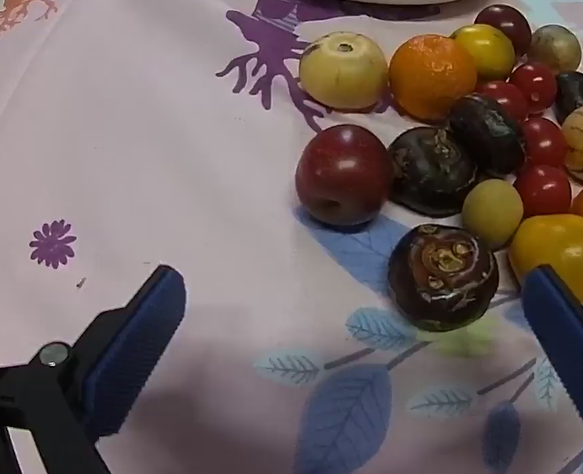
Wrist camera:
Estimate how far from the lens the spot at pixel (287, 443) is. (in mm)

~130 mm.

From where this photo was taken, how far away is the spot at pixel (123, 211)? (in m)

~0.180 m.

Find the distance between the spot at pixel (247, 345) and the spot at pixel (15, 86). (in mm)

~230 mm.

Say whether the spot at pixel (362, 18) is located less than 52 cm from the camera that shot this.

Yes.

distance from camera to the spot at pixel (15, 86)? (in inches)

~8.8 in.

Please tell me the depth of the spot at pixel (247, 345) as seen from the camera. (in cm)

~15.0 cm.

